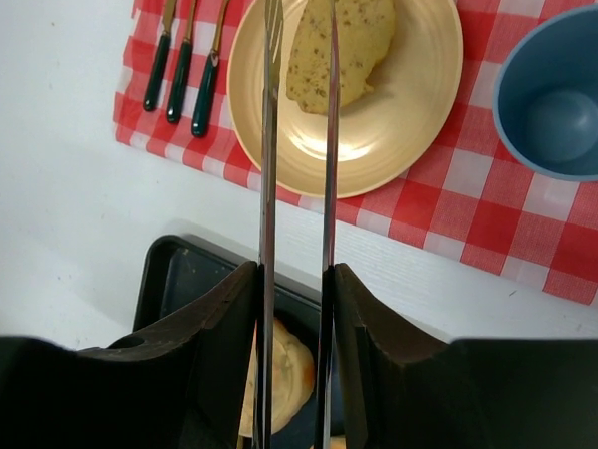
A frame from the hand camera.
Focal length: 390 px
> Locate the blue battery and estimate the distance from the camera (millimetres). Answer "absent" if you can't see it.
absent
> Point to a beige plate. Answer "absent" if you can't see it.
[402, 113]
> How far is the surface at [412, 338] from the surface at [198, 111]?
approx 364 millimeters
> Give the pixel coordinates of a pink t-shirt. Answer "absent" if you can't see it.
absent
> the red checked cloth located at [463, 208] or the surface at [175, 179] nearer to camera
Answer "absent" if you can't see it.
That would be the red checked cloth located at [463, 208].
